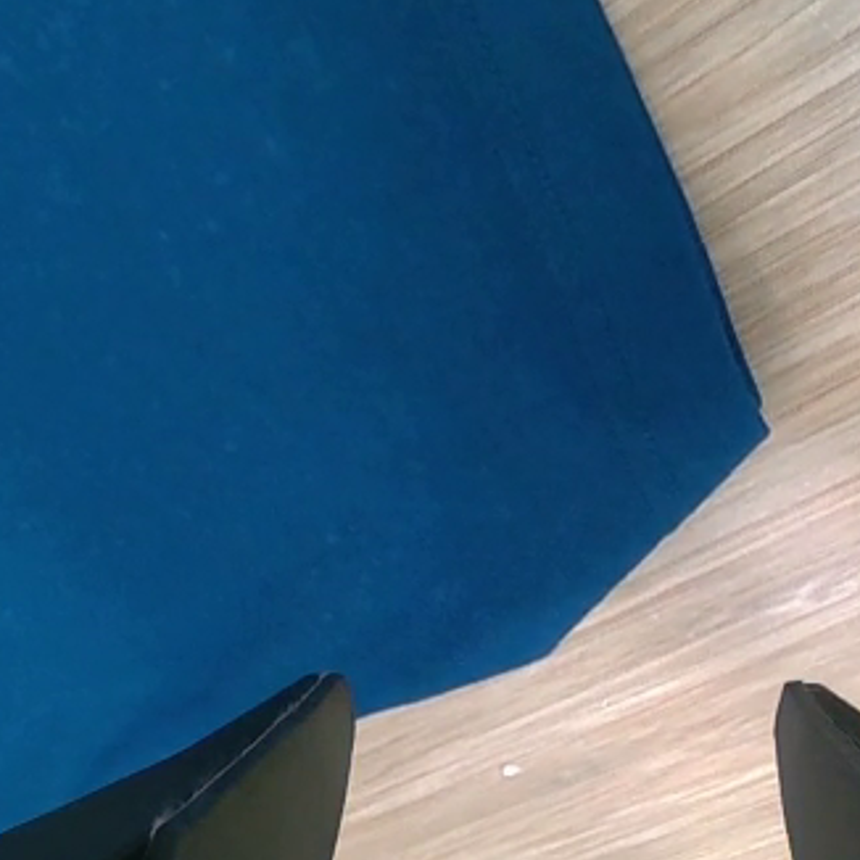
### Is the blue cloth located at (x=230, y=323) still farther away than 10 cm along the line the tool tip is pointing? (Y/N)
N

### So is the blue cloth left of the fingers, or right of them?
left

